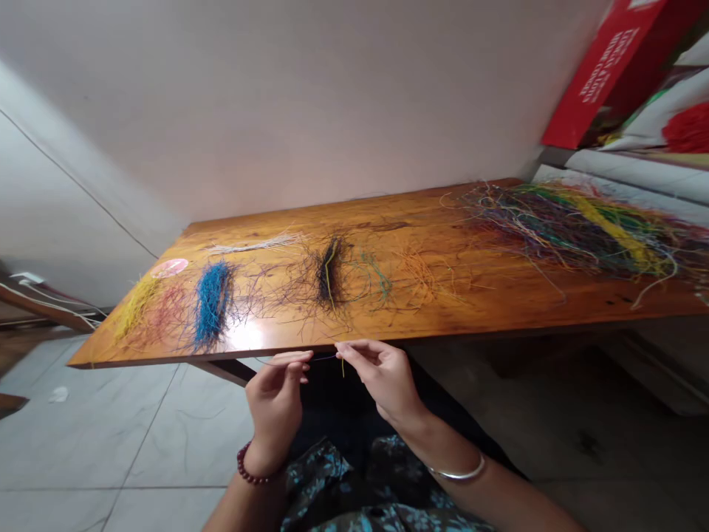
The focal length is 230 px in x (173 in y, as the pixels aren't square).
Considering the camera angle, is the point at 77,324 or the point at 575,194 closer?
the point at 575,194

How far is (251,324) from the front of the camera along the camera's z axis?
1.384ft

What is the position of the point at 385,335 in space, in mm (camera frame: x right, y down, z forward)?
(48, 151, 396)

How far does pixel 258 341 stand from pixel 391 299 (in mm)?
266

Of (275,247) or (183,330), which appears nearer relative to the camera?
(183,330)

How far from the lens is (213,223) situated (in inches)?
31.70

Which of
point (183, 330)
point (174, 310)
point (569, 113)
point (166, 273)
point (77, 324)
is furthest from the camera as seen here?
point (77, 324)

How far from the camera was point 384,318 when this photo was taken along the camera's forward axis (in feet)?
1.396

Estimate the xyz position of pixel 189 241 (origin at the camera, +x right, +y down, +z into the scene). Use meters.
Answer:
(-0.571, -0.114, 0.725)

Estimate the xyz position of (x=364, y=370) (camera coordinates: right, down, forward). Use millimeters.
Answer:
(10, 158, 268)

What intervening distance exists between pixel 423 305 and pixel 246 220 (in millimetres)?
705

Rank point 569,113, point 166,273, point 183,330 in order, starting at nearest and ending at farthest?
point 183,330 < point 166,273 < point 569,113

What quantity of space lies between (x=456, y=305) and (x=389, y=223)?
377mm

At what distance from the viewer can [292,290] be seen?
49.2cm

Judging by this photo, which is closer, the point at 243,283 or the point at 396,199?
the point at 243,283

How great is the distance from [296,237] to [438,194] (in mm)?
517

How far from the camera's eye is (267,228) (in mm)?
755

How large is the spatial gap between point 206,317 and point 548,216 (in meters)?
0.714

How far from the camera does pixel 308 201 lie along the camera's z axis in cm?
84.2

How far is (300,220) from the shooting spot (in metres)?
0.770

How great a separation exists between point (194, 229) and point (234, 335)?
0.651m

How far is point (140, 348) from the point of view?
1.257 ft

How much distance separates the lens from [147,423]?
2.888 ft
